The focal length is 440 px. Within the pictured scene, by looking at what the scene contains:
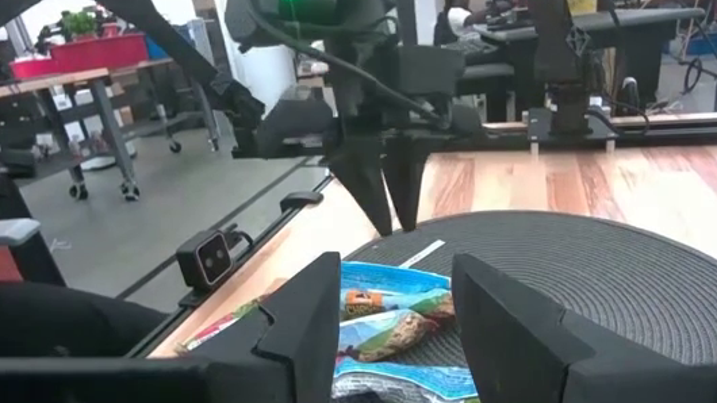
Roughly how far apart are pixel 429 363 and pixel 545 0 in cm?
50.1

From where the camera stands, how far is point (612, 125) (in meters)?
0.693

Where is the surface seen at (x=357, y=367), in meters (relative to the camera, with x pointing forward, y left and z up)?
(0.290, 0.000, -0.108)

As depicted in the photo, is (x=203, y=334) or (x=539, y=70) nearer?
(x=203, y=334)

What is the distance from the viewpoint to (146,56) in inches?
120.48

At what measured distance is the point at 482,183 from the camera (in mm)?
623

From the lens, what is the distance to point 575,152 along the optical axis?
0.693 meters

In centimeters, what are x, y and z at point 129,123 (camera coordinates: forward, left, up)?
(369.1, 194.2, 65.9)

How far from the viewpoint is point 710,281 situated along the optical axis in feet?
1.173

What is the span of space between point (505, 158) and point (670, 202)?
248 mm

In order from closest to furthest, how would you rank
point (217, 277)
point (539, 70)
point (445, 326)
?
point (445, 326), point (217, 277), point (539, 70)

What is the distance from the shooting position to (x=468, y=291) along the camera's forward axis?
94 mm

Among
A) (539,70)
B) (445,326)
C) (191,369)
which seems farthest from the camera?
(539,70)

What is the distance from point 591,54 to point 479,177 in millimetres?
243

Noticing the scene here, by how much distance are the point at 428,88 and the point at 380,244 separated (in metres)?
0.221

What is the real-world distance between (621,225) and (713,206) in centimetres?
11.4

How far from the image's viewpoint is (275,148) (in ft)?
1.060

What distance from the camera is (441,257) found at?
1.466 feet

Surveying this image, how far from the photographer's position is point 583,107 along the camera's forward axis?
67.9 cm

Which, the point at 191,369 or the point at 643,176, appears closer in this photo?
the point at 191,369

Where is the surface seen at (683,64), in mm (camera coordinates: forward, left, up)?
(3436, -2569, 1083)

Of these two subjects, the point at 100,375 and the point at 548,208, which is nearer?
the point at 100,375
